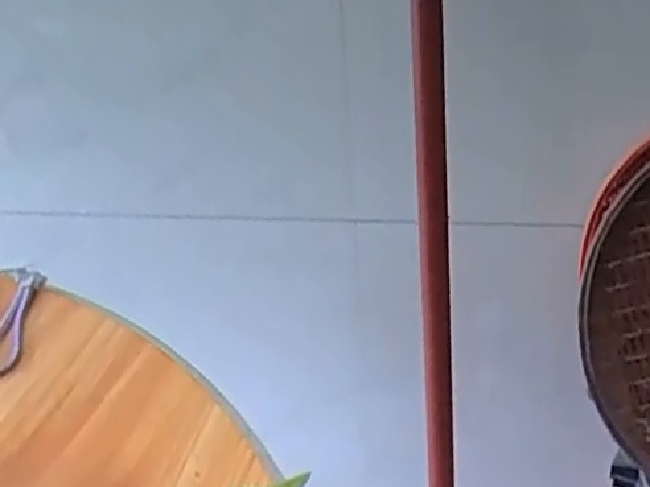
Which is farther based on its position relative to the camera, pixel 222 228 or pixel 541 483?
pixel 541 483

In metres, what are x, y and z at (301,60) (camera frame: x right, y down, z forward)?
(-0.029, -0.232, 1.126)

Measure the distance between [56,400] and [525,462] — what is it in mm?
1293

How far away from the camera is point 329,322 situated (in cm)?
145.7

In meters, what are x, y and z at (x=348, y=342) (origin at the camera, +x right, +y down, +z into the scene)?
(0.038, 0.164, 1.467)

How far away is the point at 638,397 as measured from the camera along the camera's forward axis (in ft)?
3.70

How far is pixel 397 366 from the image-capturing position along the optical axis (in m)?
1.47

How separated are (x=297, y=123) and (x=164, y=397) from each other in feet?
2.37

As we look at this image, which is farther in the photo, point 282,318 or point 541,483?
point 541,483

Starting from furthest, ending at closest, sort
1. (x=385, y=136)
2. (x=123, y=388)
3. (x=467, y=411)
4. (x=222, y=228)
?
(x=467, y=411) → (x=222, y=228) → (x=385, y=136) → (x=123, y=388)

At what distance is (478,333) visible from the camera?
151.1 cm

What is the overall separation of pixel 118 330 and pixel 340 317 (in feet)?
2.73

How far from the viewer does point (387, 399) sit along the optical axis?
1539 mm

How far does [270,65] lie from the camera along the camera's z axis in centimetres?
119.8

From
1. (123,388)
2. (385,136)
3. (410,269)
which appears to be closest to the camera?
(123,388)

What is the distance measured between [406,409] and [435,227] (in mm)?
690

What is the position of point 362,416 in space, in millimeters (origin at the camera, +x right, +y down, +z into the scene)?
(67, 308, 1581)

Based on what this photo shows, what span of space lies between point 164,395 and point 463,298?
96.6cm

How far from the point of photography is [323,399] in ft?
5.17

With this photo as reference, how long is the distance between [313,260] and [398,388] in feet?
0.95

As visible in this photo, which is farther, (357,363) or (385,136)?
(357,363)

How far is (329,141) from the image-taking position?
1.17 metres

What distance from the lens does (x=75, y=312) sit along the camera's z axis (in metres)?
0.66
